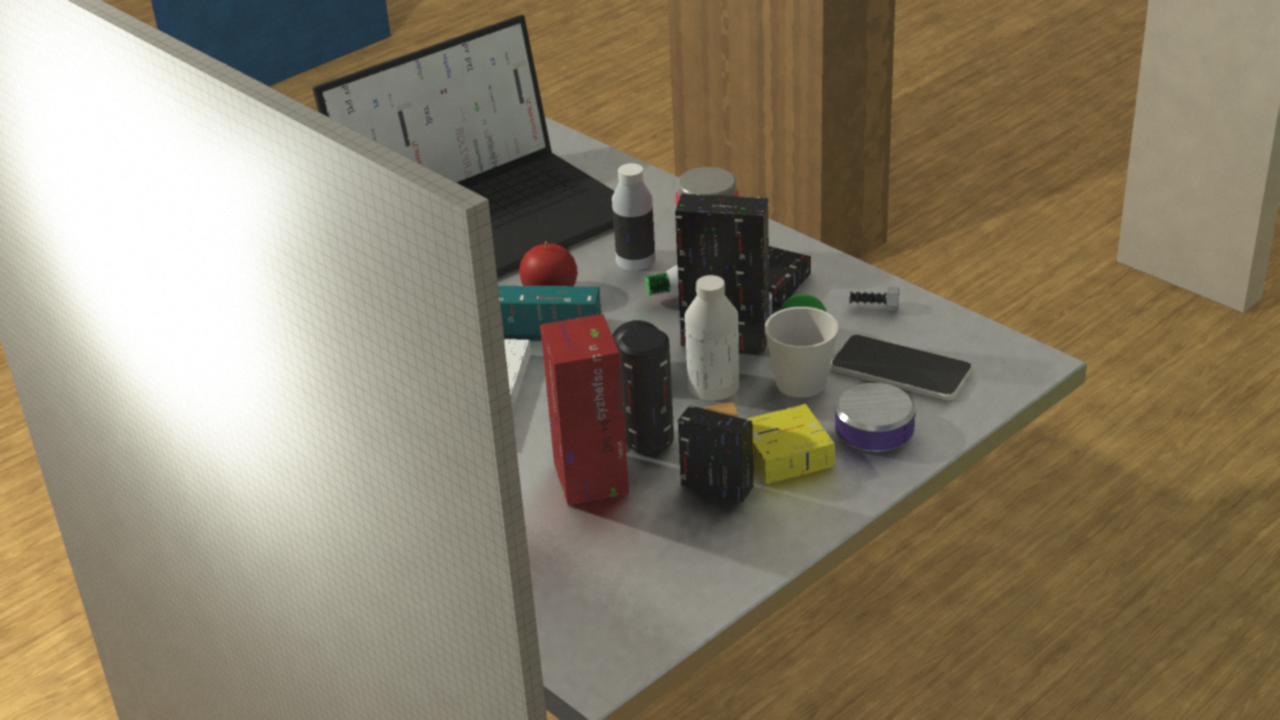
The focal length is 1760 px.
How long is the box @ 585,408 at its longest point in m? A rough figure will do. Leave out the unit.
0.2
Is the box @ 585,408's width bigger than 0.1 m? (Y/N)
N
